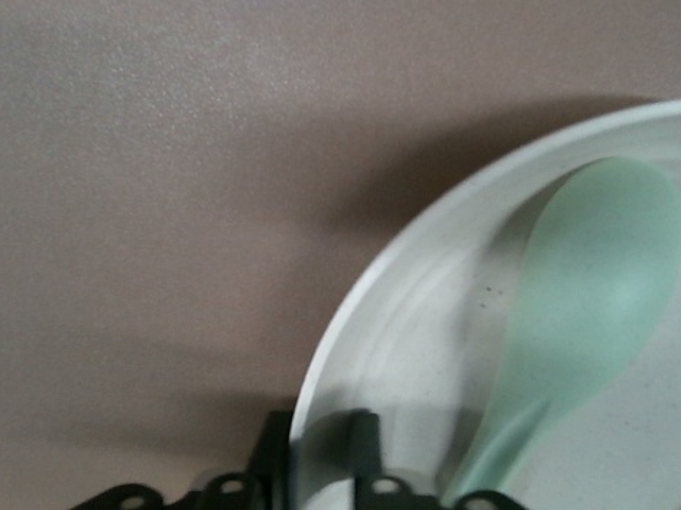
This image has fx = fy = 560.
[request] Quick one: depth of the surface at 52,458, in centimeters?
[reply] 16.9 centimeters
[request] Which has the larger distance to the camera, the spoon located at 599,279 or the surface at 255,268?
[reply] the surface at 255,268
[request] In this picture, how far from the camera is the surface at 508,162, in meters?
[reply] 0.122 meters
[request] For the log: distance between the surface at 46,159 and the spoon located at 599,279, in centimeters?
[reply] 14.3 centimeters
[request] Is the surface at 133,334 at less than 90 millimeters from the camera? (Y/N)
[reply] N
